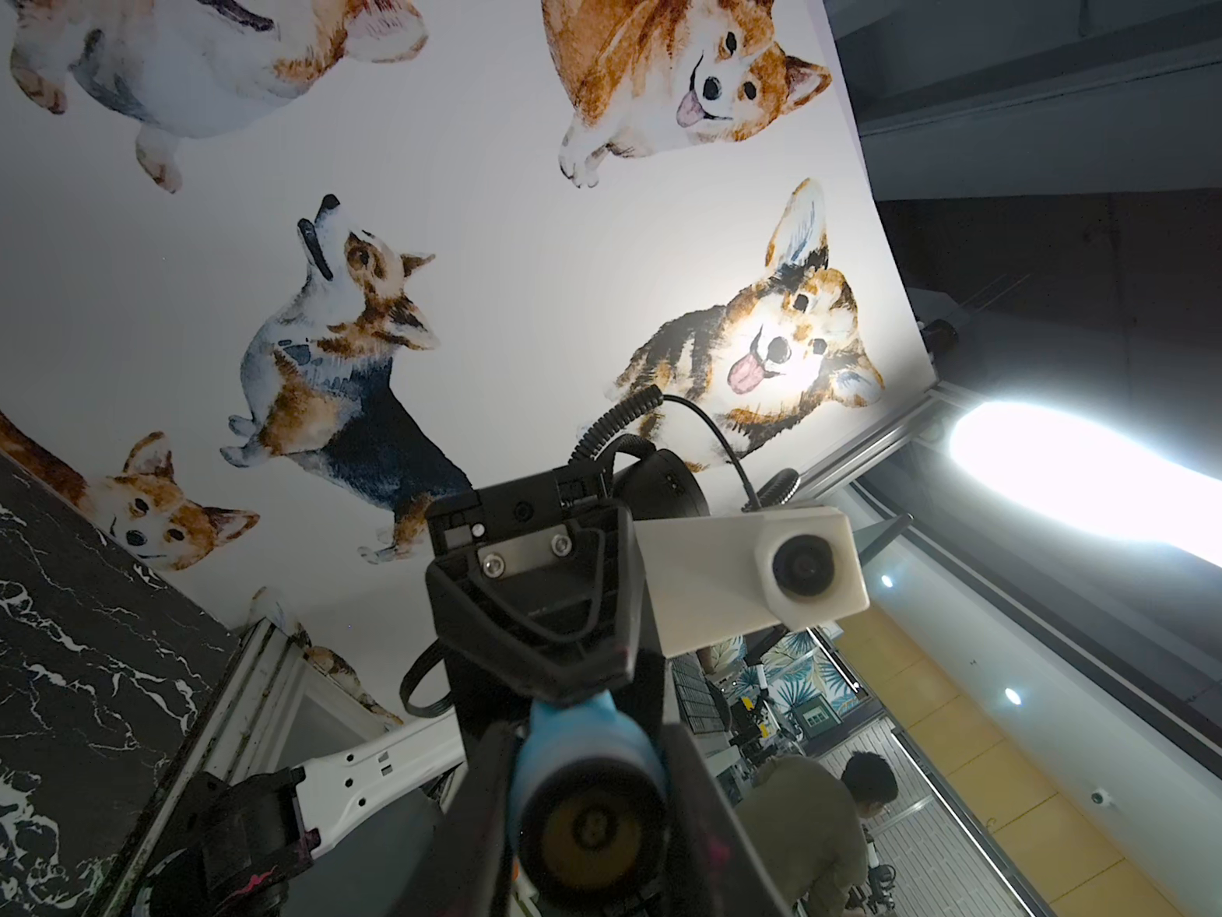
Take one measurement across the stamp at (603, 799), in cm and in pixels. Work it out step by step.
Physical span ≈ 2.2 cm
Edge pixels: (510, 794), (666, 804)
Span in the image = √((666 − 510)² + (804 − 794)²) = 156 px
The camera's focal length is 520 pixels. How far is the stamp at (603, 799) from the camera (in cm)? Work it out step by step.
Distance = focal length × physical span / span in the image = 520 × 2.2 / 156 = 7.3 cm
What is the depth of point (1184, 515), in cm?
43.6
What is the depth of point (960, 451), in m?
0.622
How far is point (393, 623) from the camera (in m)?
0.729
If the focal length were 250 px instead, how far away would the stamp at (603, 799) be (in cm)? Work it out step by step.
Distance = focal length × physical span / span in the image = 250 × 2.2 / 156 = 3.5 cm
